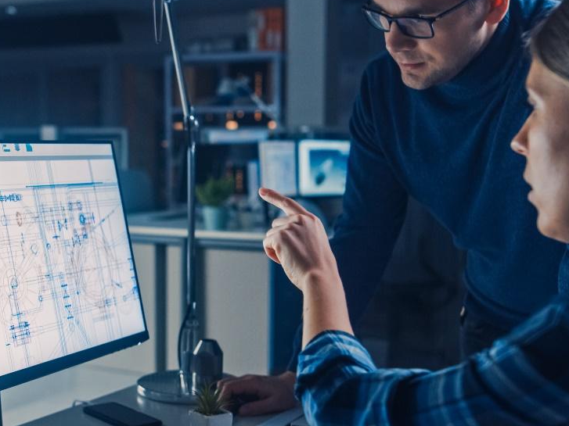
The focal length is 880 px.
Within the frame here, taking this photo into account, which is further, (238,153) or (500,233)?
(238,153)

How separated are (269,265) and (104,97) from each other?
19.4 ft

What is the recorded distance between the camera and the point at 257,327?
3.94 meters

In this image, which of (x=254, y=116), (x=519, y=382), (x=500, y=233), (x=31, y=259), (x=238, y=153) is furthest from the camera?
(x=254, y=116)

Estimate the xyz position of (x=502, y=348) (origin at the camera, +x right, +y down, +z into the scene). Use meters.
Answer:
(0.17, 0.11, 0.71)

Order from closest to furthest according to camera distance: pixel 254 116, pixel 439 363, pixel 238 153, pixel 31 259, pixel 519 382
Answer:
pixel 519 382 → pixel 31 259 → pixel 439 363 → pixel 238 153 → pixel 254 116

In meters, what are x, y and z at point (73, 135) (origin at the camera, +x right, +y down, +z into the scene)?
(-1.43, -0.53, 5.91)

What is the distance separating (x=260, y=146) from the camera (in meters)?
4.01

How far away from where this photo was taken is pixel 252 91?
779cm

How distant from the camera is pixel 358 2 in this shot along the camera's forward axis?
23.9 feet

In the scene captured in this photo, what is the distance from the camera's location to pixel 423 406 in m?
0.73

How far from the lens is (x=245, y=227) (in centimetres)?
404

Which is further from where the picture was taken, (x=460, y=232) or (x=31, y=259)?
(x=460, y=232)

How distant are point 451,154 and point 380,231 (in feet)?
0.61

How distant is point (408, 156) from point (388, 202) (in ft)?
0.32

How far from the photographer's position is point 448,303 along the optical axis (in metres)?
3.42

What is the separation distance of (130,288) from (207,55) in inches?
247

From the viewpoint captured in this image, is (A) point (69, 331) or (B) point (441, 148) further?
(B) point (441, 148)

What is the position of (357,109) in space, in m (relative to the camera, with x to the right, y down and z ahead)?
(0.13, -0.19, 1.63)

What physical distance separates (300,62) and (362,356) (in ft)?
18.3

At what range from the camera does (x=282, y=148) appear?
12.9 ft

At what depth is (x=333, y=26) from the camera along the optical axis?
6343mm

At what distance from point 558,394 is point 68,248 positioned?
2.61 ft
